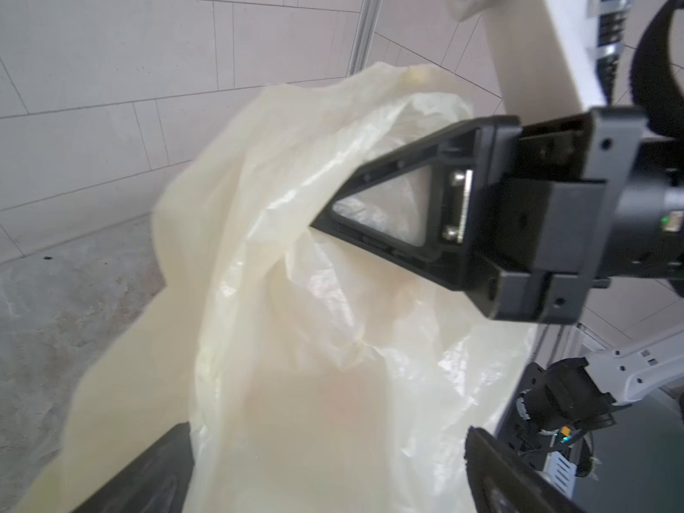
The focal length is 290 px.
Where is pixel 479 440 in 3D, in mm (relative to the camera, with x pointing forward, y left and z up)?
(87, -42, -53)

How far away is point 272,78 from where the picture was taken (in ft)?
2.161

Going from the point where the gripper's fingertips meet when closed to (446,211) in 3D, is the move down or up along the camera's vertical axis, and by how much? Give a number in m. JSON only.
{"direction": "up", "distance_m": 0.074}

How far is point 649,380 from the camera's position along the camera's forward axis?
37.2 cm

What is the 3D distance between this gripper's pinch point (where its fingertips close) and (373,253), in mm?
76

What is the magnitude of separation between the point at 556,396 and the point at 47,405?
71.0 cm

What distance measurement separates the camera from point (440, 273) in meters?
0.139

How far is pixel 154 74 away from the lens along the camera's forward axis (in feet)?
1.614

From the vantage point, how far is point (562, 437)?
462 millimetres

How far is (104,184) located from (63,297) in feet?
0.681

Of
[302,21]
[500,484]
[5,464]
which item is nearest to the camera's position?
[500,484]

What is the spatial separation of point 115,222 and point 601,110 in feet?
2.406

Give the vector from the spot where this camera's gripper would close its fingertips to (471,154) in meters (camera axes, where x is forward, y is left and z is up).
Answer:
(0.028, -0.056, 0.093)

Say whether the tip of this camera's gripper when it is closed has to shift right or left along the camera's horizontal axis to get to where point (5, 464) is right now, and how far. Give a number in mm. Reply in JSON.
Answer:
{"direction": "left", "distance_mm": 374}

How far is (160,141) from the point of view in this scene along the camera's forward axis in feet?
1.836

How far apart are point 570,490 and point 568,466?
1.40 inches

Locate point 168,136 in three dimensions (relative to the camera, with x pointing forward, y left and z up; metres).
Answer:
(0.566, 0.345, 0.221)

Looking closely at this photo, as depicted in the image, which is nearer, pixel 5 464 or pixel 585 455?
pixel 5 464

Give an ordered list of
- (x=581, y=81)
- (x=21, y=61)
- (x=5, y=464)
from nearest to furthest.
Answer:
(x=581, y=81) → (x=5, y=464) → (x=21, y=61)

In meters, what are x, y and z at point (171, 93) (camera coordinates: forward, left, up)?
(0.527, 0.314, 0.278)

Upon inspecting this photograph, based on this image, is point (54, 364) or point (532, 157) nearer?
point (532, 157)

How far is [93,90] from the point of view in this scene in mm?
445

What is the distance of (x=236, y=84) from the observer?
608 millimetres

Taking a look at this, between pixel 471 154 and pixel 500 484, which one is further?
pixel 471 154

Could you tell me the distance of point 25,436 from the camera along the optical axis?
31.7cm

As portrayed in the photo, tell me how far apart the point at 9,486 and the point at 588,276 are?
1.771ft

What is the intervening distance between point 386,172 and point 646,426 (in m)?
0.801
